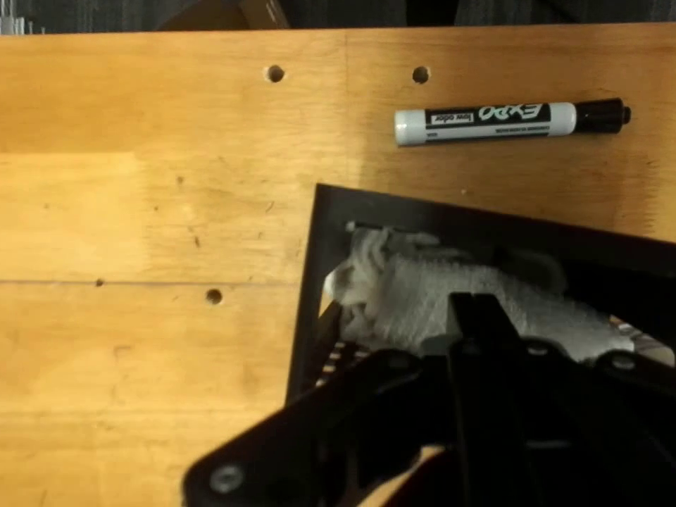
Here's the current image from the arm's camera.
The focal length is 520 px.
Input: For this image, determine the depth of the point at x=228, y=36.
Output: It's about 29.0 cm away.
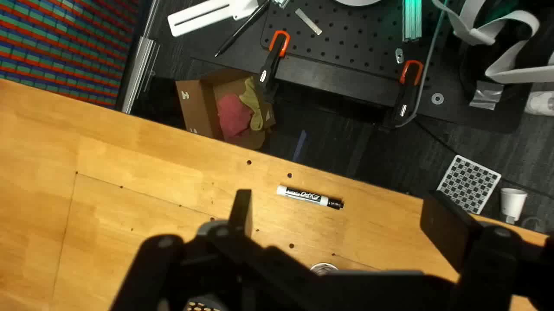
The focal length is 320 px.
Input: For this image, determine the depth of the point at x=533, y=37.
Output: It's about 38.5 cm away.
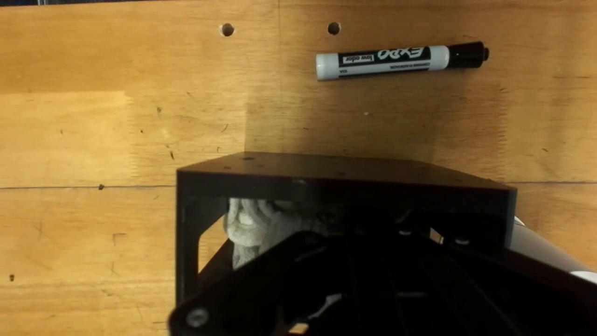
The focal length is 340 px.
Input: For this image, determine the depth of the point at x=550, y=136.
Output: It's about 25.1 cm away.
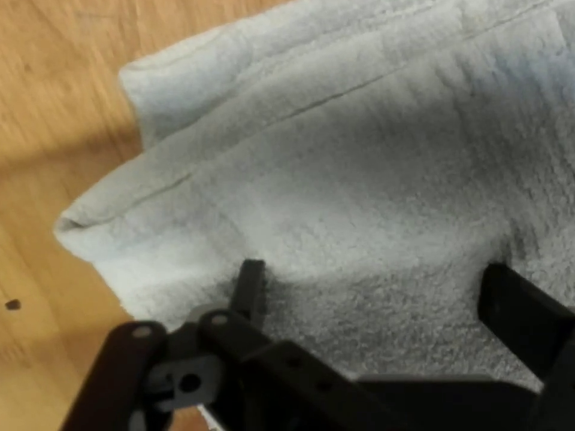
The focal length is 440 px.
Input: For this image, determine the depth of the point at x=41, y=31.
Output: It's about 14.0 cm away.
